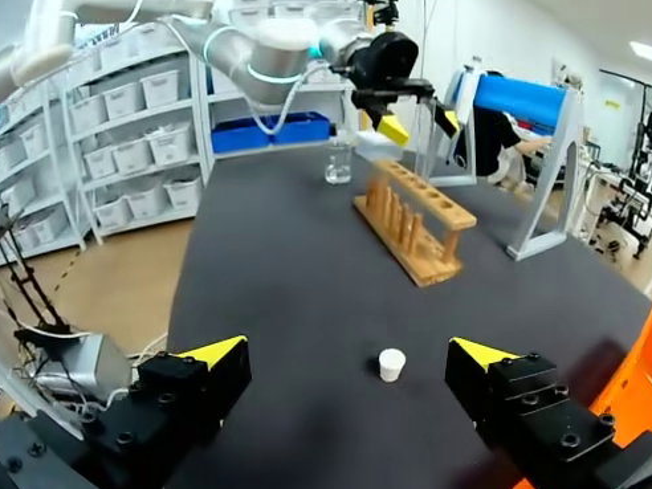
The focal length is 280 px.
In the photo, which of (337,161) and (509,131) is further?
(509,131)

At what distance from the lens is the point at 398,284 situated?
33.1 centimetres

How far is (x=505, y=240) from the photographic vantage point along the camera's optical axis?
397mm

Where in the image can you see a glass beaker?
(338, 163)

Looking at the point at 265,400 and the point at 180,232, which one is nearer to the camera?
the point at 265,400

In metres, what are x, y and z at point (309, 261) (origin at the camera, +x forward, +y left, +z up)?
(0.376, 0.022, -0.023)

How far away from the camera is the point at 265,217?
48.7 cm

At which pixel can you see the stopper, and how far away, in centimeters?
(391, 363), 20.9 centimeters

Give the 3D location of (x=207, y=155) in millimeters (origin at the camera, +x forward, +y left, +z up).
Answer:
(1805, 857, 627)

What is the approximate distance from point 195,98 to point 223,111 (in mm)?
579

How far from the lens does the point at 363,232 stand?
435 millimetres

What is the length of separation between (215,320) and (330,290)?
0.139 metres

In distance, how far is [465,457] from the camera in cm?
14.9

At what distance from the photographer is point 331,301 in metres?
0.312

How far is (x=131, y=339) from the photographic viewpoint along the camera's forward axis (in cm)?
113.1

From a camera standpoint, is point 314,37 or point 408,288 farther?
point 314,37

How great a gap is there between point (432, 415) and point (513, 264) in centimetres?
26.9

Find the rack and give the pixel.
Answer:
(414, 217)

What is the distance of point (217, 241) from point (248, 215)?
91 mm

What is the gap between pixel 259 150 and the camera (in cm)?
185.6
